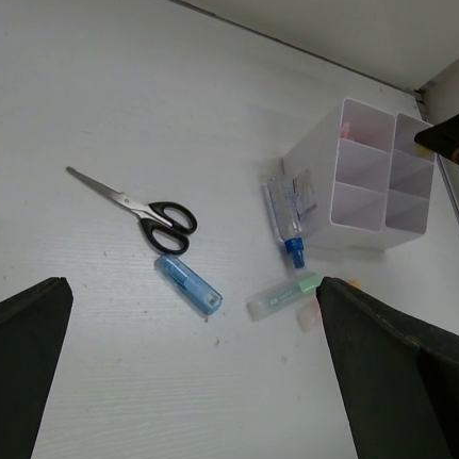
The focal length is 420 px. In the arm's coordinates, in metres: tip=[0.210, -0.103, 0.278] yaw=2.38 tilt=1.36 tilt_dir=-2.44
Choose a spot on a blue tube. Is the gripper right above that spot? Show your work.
Blue tube: pixel (186, 284)
Spot straight below the gripper: (65, 378)
Error right in the image ≈ 0.111 m
Error up in the image ≈ 0.103 m
Image right, in the arm's axes = (cos(yaw), sin(yaw)) = (cos(2.38), sin(2.38)) = (-0.724, 0.690)
Image up, in the arm's axes = (-sin(yaw), cos(yaw)) = (-0.690, -0.724)
Move = error right · image right + error up · image up = 0.111 · (-0.724, 0.690) + 0.103 · (-0.690, -0.724) = (-0.151, 0.002) m
New position = tip + move = (0.210, -0.103) + (-0.151, 0.002) = (0.059, -0.101) m
Length of the move = √((-0.151)² + 0.002²) = 0.151 m
Lined up (within 0.02 m)? 0.151 ≥ 0.02, so no
